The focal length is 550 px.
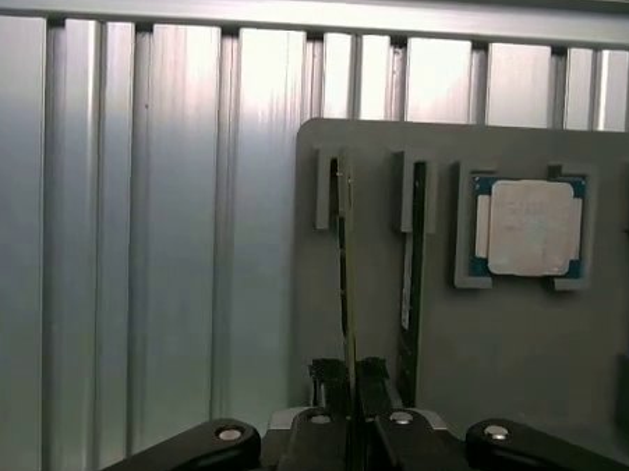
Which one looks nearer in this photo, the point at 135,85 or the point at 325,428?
the point at 325,428

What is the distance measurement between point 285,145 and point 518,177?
11.1 cm

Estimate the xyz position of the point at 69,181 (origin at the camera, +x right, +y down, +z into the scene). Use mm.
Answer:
(-114, -25, 254)

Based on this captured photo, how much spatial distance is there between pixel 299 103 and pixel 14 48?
0.436ft

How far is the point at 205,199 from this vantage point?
0.846 ft

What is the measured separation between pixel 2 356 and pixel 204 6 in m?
0.19

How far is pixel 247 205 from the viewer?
0.26 m

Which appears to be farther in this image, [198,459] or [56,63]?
[56,63]

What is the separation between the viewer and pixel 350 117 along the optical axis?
0.844 ft

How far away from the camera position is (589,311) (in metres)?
0.27

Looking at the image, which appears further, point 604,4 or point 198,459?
point 604,4

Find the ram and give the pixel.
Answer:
[346, 271]

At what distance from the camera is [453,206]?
10.03 inches

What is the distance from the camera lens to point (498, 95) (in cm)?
26.0

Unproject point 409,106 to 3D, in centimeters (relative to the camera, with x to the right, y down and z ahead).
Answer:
(4.5, -6.1, 25.8)

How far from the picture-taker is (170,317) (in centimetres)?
26.2

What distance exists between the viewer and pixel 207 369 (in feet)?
0.87

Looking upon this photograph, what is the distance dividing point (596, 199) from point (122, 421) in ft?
0.82
